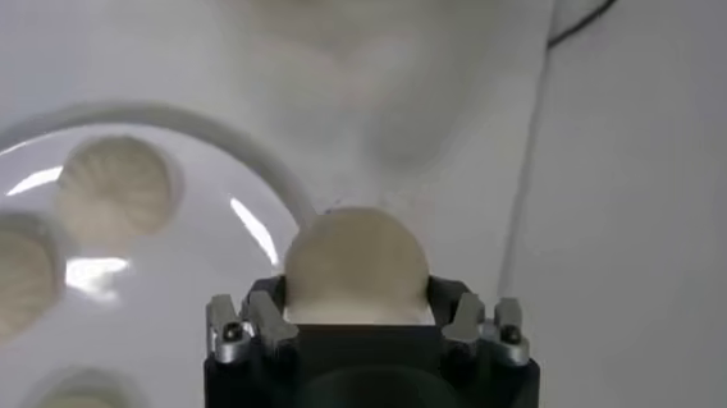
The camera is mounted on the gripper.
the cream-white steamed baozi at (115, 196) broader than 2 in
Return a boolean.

True

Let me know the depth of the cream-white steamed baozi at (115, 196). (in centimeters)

33.3 cm.

